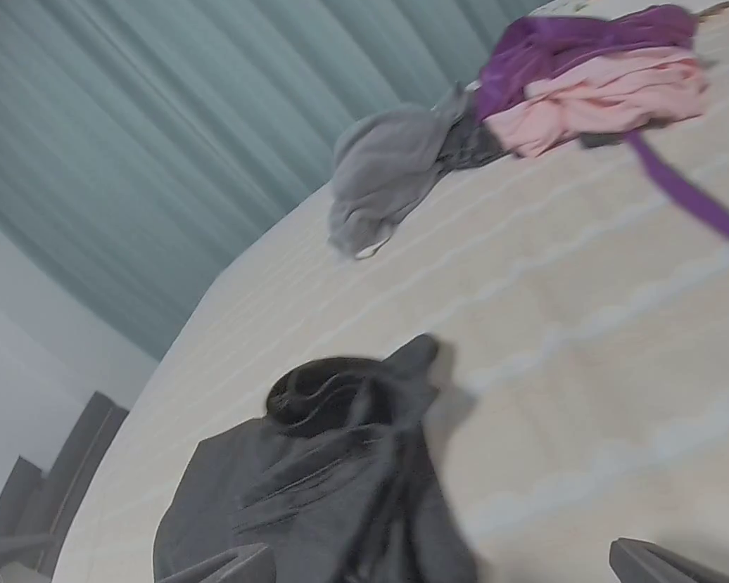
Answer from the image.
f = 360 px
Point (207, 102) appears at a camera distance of 1562 mm.
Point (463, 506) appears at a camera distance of 140 mm.
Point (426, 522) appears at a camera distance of 142 mm.
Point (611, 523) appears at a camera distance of 92 mm.
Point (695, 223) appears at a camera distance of 161 mm.
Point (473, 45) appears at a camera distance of 1300 mm.
